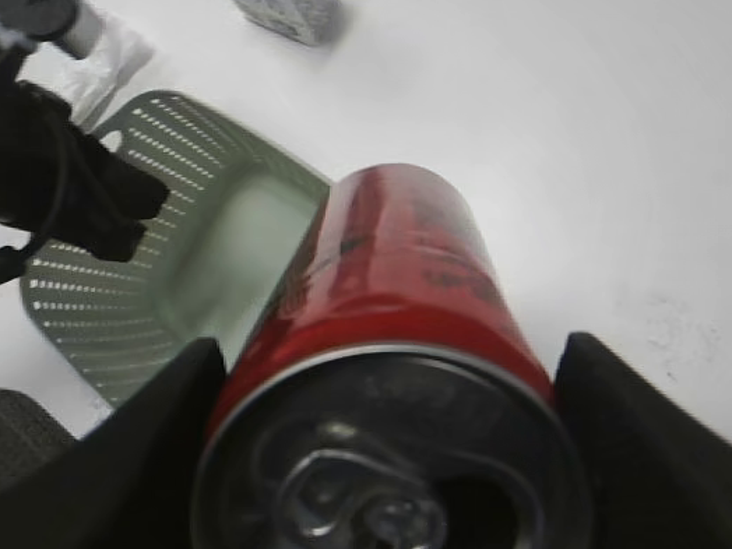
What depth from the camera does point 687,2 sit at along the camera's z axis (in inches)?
16.62

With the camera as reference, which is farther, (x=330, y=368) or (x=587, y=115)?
(x=587, y=115)

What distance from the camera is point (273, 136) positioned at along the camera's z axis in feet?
1.577

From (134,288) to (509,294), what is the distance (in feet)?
0.771

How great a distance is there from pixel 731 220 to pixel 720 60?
10.1 cm

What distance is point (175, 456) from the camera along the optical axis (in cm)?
9.2

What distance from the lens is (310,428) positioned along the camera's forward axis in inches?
3.69

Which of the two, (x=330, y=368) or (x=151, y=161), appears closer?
(x=330, y=368)

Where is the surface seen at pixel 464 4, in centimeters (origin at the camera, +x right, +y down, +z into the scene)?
(6.7, -18.4, 45.9)

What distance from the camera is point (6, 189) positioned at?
294 millimetres

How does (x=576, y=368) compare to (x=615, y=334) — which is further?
(x=615, y=334)

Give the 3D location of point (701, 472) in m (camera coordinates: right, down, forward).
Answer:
(0.038, 0.023, 0.078)

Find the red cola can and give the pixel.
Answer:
(398, 303)

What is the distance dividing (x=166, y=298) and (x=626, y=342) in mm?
288

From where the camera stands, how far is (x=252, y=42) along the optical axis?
496mm

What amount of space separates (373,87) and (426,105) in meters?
0.040

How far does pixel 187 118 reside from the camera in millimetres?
408

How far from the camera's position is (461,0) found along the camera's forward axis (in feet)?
1.510
